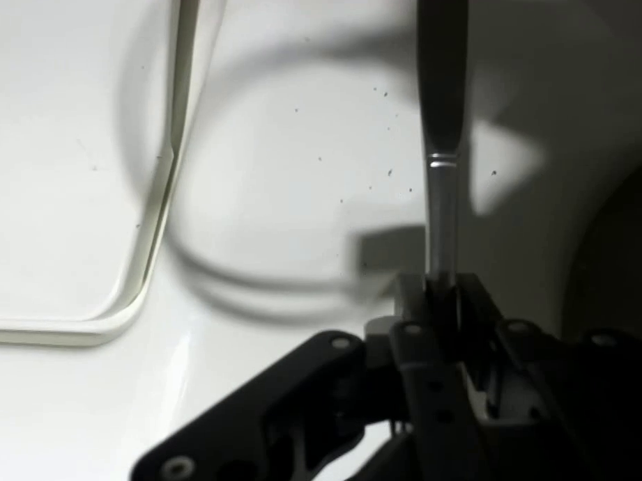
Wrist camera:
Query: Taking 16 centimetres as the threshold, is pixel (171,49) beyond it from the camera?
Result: yes
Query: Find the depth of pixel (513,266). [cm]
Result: 23.6 centimetres
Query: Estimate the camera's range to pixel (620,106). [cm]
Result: 23.9 centimetres
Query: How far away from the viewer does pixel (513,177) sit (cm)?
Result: 23.2 centimetres
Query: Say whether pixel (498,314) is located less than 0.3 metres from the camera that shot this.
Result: yes
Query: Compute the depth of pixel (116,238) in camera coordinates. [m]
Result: 0.219 metres
